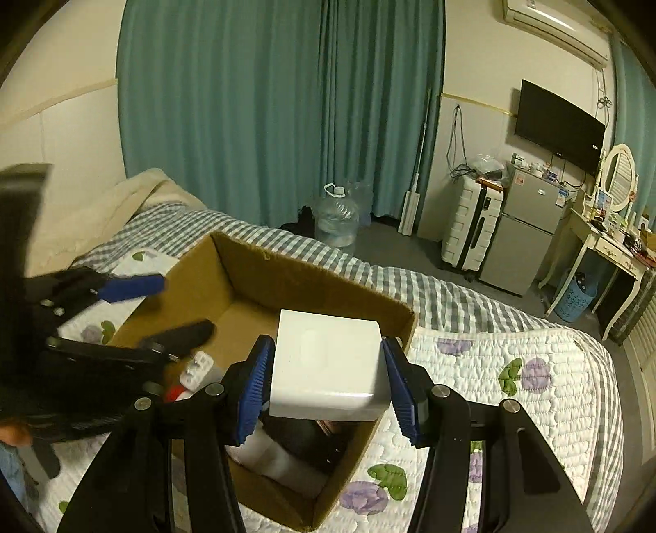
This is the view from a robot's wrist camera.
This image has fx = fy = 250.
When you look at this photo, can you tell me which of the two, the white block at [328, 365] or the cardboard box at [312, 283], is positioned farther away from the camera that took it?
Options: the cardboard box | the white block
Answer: the cardboard box
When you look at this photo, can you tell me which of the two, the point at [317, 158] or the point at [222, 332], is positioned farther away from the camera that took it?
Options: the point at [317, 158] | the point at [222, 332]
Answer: the point at [317, 158]
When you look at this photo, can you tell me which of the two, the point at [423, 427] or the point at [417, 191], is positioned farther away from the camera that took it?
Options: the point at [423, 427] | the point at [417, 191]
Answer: the point at [417, 191]
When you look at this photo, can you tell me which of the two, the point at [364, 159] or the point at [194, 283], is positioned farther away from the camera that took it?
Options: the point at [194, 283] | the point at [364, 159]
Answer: the point at [364, 159]
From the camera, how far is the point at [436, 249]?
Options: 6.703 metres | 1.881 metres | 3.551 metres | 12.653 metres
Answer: 1.881 metres
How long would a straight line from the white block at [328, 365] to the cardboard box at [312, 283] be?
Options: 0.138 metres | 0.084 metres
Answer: 0.138 metres
